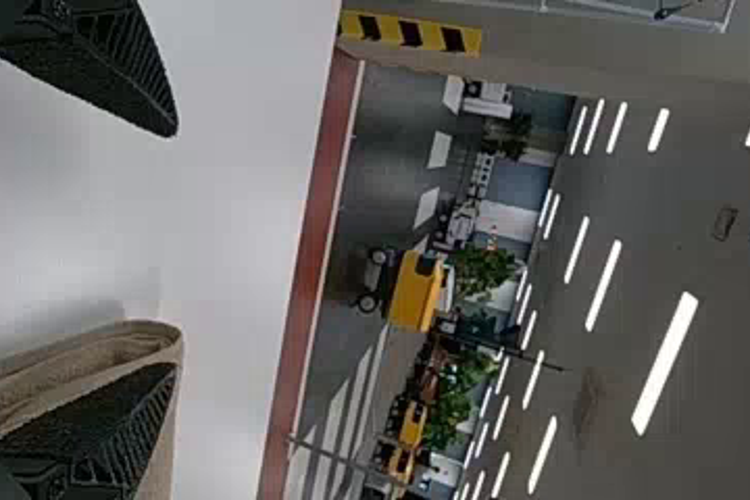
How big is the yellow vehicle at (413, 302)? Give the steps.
True size: about 71.4 cm
Edge pixels: (406, 328), (426, 257)
Size in the image = sqrt((426 - 406)^2 + (328 - 257)^2) = 74 px
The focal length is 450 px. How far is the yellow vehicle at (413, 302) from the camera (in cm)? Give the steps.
Distance = focal length * true size / size in the image = 450 * 71.4 / 74 = 434.2 cm
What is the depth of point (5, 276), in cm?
22.6
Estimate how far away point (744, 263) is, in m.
2.989
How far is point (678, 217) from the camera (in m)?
4.261
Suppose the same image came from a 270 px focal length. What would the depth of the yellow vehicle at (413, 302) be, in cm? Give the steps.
Distance = focal length * true size / size in the image = 270 * 71.4 / 74 = 260.5 cm
